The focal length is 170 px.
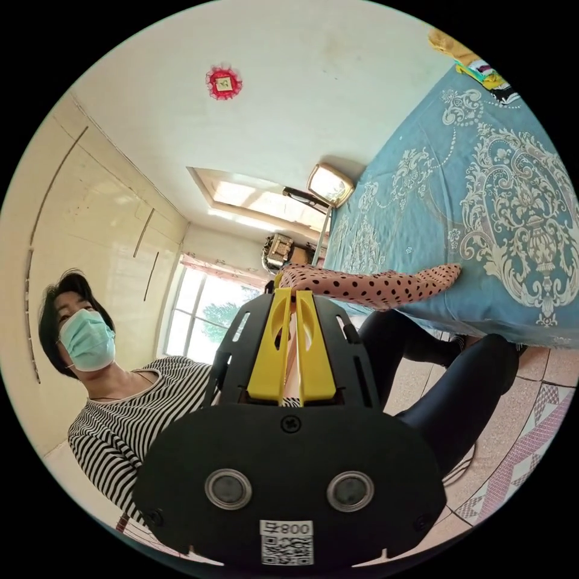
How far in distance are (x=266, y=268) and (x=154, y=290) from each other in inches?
110.16

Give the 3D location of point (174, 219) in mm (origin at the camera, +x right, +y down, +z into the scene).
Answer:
(-2657, -1687, 3069)

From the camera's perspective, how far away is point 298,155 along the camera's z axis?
120.1 cm

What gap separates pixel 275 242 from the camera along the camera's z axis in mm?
3086

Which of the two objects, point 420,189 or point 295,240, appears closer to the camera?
point 420,189

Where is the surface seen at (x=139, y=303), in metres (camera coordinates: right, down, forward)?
(-3.317, 0.199, 2.808)

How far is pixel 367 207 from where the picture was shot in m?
0.964

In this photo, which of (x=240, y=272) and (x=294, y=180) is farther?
(x=240, y=272)

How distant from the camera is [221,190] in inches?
87.65

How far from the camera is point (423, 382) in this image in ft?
2.556

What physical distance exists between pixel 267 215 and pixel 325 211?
1.270m

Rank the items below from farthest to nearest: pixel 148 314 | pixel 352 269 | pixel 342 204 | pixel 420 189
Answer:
pixel 148 314, pixel 342 204, pixel 352 269, pixel 420 189

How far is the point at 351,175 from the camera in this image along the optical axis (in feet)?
4.079

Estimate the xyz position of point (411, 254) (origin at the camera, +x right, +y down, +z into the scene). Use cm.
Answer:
(42.5, -14.0, 49.9)

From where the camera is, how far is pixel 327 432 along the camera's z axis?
0.042 meters

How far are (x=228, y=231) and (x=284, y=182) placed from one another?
8.265ft

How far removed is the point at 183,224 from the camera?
11.446 feet

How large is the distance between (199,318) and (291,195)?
3.677 m

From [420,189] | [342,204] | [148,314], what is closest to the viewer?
[420,189]

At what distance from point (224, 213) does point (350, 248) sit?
2.672m

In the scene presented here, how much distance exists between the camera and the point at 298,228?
9.323 feet

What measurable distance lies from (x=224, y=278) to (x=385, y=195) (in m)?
3.652

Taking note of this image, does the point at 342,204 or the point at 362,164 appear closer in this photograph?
the point at 362,164
